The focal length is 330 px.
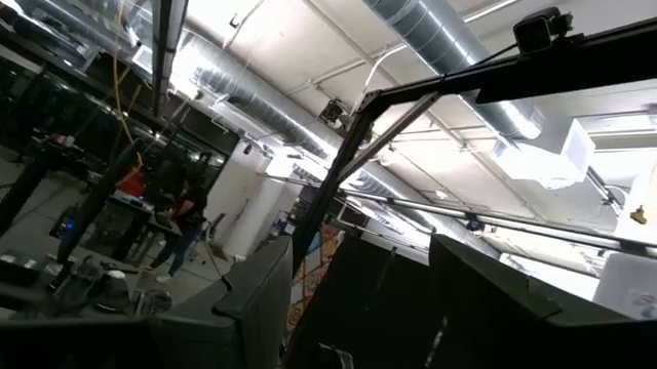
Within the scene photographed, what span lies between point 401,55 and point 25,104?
527.9cm

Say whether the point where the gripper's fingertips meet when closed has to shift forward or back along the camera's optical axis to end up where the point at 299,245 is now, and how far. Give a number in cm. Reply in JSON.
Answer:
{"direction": "forward", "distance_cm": 67.8}

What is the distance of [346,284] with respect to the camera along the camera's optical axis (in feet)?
11.707

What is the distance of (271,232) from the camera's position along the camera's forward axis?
5.671 meters

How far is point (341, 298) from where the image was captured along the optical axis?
349.7 cm

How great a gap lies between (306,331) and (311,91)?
2902 mm

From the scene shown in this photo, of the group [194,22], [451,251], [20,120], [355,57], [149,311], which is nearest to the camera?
[451,251]

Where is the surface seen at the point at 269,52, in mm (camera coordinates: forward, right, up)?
(3898, -726, 1591)

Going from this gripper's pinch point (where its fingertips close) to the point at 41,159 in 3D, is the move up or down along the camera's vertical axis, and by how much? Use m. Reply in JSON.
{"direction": "up", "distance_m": 0.105}

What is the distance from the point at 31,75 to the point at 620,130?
22.549 feet

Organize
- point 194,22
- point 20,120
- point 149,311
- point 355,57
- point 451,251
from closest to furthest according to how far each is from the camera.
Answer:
point 451,251, point 149,311, point 355,57, point 194,22, point 20,120

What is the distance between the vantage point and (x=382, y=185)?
207.69 inches

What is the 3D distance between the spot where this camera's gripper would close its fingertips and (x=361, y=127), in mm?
742

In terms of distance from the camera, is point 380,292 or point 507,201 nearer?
point 380,292

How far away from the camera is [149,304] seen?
1.379 meters

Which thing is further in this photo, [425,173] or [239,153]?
[239,153]

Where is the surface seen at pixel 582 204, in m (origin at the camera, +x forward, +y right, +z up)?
(3.386, 2.585, -0.171)

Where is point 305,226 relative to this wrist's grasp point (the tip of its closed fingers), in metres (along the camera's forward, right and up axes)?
(0.684, -0.072, -0.072)

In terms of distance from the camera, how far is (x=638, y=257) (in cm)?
223.9

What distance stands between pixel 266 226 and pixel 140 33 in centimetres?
331.0

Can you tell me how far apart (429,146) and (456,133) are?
1.575 ft

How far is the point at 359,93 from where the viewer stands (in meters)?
3.858

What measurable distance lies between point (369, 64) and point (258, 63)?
5.658 feet

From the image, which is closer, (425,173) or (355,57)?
(355,57)

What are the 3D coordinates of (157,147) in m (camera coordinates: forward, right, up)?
(5.201, -2.729, 0.642)

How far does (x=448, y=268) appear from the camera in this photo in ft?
0.301

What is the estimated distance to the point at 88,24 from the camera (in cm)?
427.1
